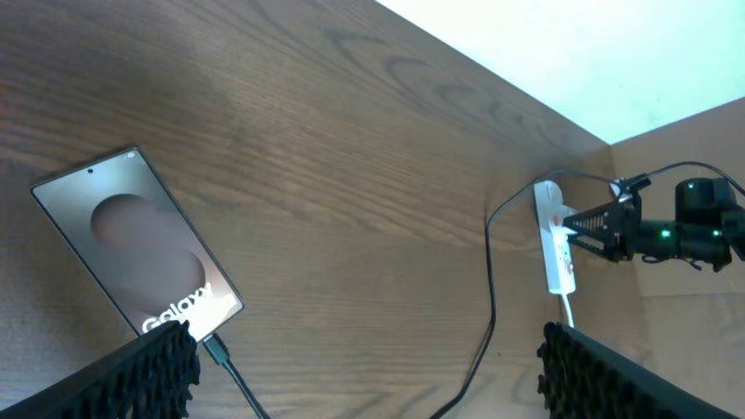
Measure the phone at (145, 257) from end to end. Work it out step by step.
Real span ≈ 16.0 cm
Edges: (82, 167), (202, 337)
Span in the image = √((202 − 82)² + (337 − 167)²) = 208 px
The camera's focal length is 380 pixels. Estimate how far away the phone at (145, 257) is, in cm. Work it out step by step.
Depth = focal length × real span / span in the image = 380 × 16.0 / 208 = 29.2 cm
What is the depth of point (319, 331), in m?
0.380
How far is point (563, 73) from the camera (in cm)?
74.9
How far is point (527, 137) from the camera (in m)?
0.756
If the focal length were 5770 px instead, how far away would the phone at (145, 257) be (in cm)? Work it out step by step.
Depth = focal length × real span / span in the image = 5770 × 16.0 / 208 = 443.8 cm
